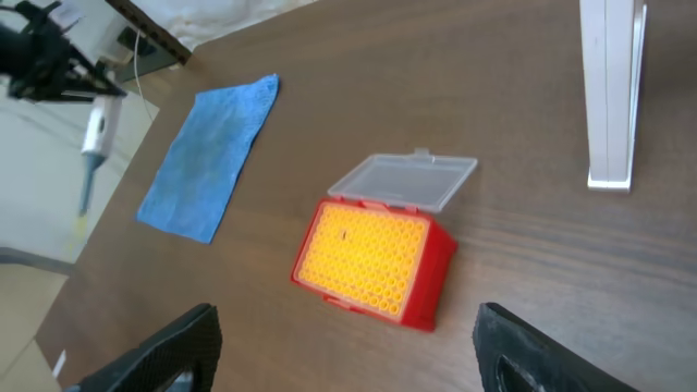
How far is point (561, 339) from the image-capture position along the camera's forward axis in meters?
0.24

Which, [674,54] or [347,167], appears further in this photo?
[347,167]

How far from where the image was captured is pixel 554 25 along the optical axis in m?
0.34

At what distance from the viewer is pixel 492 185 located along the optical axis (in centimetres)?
31.5

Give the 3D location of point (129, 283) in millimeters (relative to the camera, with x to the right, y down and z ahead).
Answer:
(-389, 151, 633)

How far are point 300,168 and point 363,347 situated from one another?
250mm

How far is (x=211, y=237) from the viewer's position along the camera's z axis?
536 millimetres

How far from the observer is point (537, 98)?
0.32 metres

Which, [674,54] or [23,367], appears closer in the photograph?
[674,54]

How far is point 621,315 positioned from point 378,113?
1.012 ft

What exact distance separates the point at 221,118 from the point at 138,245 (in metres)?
0.29

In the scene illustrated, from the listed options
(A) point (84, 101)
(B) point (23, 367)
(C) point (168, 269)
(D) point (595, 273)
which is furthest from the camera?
(B) point (23, 367)

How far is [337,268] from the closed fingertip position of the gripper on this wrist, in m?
0.21

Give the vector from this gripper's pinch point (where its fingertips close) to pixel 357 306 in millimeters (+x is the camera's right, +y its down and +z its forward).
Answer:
(8, 53, 179)

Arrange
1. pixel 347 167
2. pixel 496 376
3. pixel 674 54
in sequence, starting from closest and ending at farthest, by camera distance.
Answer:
pixel 496 376 < pixel 674 54 < pixel 347 167

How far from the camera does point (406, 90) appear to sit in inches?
16.75

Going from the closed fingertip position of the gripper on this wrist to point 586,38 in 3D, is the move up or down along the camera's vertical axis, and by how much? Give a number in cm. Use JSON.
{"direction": "up", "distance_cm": 11.4}

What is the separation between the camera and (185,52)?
3.136ft

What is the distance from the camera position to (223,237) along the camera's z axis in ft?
1.71

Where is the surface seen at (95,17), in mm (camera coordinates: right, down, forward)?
(-915, -661, 1289)

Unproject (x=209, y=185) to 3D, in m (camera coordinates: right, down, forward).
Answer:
(-0.230, -0.023, 0.599)

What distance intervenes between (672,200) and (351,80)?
37.4 cm

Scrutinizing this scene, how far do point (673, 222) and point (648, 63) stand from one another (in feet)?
0.44

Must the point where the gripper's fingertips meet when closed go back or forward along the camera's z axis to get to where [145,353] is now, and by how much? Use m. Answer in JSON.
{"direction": "back", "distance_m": 0.028}

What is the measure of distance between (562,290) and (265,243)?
0.33m

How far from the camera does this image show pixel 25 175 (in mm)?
1200
